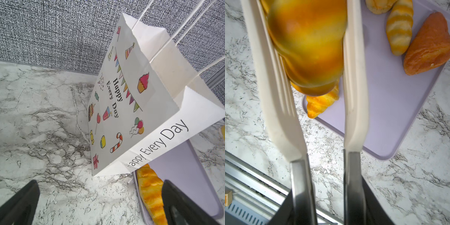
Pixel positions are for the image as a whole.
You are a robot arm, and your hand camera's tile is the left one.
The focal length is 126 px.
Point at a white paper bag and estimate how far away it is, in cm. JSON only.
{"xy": [138, 97], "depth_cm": 16.1}
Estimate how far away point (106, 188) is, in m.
0.317
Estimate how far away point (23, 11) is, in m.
0.385
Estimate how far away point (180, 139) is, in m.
0.203
